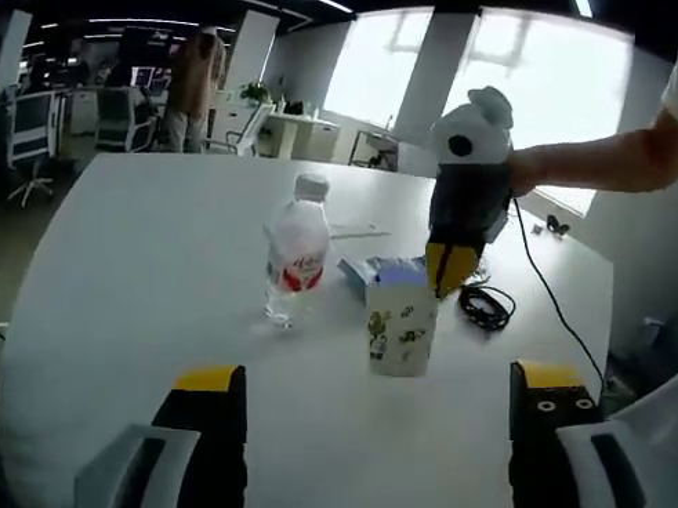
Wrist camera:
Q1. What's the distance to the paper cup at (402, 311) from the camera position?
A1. 22.8cm

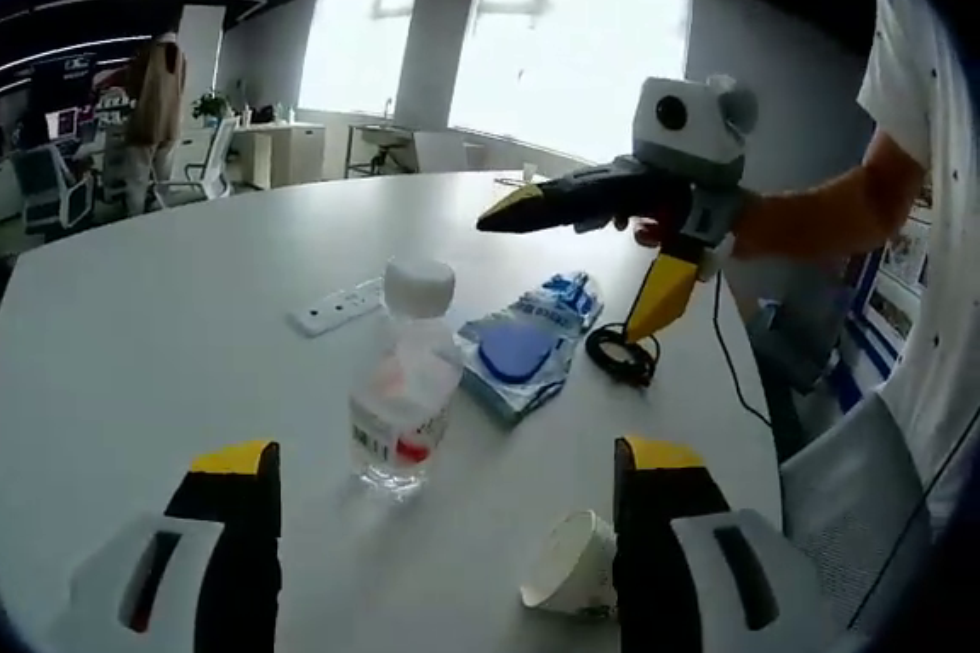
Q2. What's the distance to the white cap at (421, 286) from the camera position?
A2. 15.5cm

